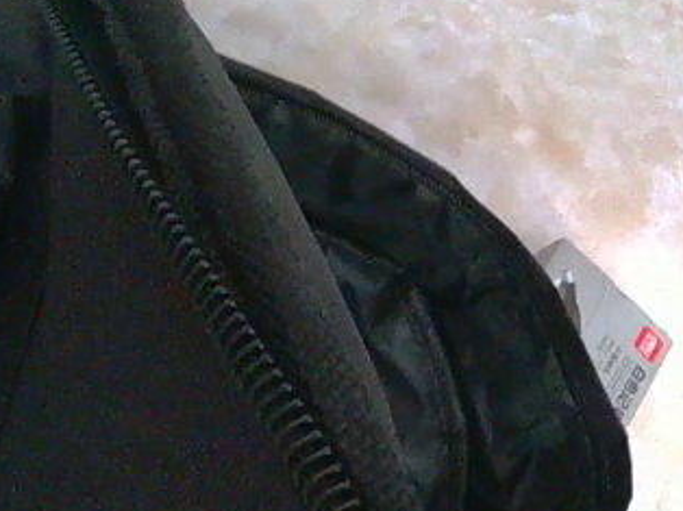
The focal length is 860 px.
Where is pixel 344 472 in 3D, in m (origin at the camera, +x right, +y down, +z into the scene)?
(0.000, 0.018, 0.072)

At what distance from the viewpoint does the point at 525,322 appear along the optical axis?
1.068ft

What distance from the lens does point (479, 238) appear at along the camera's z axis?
0.326 meters

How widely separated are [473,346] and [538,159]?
18.9 centimetres

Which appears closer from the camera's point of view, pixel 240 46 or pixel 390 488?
pixel 390 488

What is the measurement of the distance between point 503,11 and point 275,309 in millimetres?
488

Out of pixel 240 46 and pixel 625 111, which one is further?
pixel 625 111

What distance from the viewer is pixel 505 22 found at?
0.527m

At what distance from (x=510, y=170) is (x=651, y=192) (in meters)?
0.104

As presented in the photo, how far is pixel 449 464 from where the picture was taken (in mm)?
361

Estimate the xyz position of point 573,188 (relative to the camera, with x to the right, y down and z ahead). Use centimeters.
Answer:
(13.9, -4.0, 50.7)

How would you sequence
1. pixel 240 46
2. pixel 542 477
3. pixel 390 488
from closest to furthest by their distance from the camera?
pixel 390 488, pixel 542 477, pixel 240 46

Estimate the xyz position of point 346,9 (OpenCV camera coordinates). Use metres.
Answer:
(0.004, -0.138, 0.487)

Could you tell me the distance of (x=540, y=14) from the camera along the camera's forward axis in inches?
21.27

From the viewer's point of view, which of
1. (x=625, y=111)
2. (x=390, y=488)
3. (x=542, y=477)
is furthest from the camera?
(x=625, y=111)

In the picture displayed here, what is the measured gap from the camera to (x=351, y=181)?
1.090 feet

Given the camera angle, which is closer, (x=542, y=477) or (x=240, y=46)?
(x=542, y=477)

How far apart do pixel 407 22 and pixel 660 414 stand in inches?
10.60

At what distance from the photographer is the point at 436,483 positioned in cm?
36.1

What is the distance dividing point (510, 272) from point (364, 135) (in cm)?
7.6

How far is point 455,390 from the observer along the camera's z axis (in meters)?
0.364

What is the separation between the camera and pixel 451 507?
1.179 feet

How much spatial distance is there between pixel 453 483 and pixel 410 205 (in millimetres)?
122
